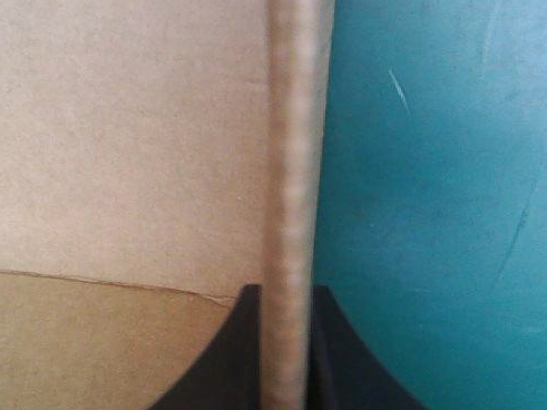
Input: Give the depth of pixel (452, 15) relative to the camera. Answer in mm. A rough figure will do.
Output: 148 millimeters
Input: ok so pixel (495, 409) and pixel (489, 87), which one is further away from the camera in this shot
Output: pixel (495, 409)
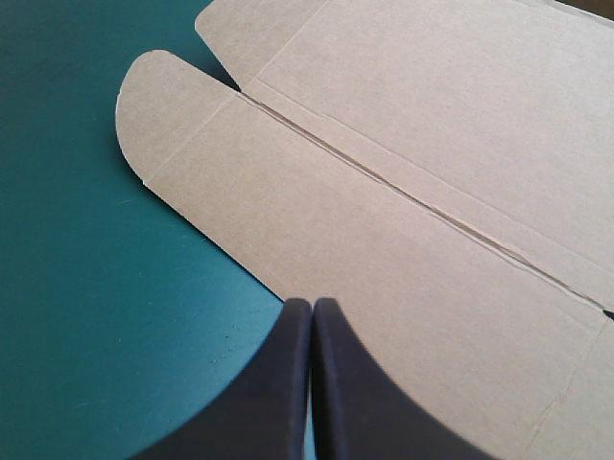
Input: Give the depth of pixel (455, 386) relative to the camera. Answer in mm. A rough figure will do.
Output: 244 millimeters
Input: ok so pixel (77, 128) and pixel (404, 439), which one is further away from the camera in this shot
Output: pixel (77, 128)
